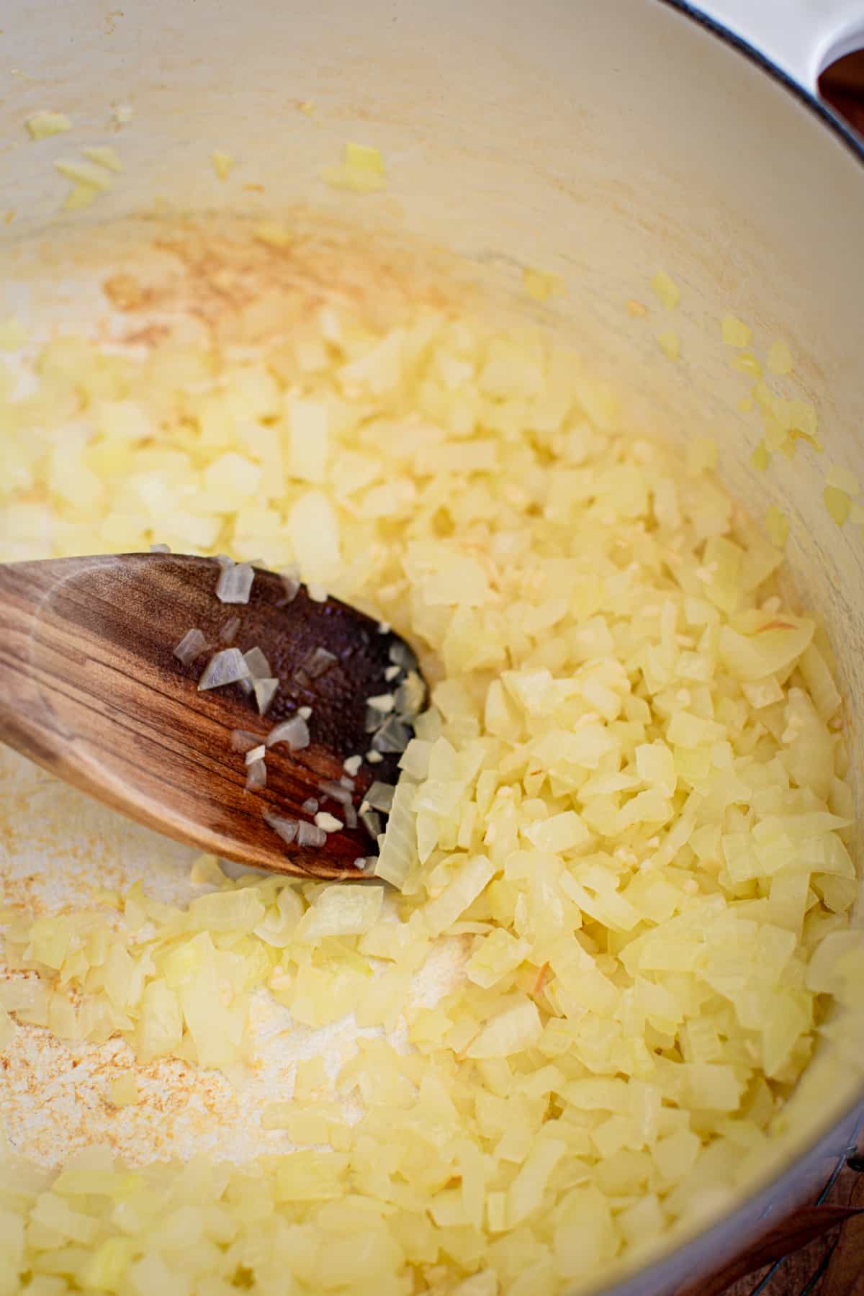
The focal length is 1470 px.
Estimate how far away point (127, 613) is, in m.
0.25
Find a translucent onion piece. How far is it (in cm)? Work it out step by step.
Position in the image: (399, 836)
Opposite edges: (393, 884), (407, 777)
Size in the image = sqrt((407 - 393)^2 + (884 - 777)^2) = 108 px
Real size: about 1.9 cm
Depth = focal length * real size / size in the image = 1470 * 1.9 / 108 = 25.9 cm
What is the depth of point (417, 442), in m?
0.30
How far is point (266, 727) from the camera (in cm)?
26.1
